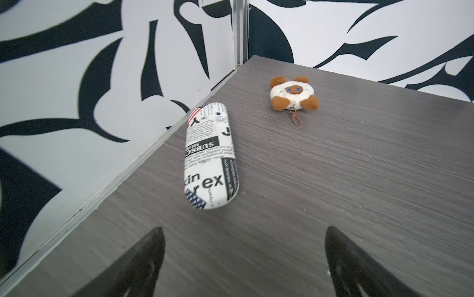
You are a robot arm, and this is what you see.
Relative to where the jaws point in the wrist view, the brown-and-white plush keychain @ (292, 93) is 1.3 inches up.
Along the tool axis, the newsprint-patterned case @ (208, 157) sits beyond the tool tip by 3.8 inches.
The newsprint-patterned case @ (208, 157) lies to the gripper's left.
The left/right gap between the gripper fingers and the brown-and-white plush keychain @ (292, 93) measures 3.4 inches right.
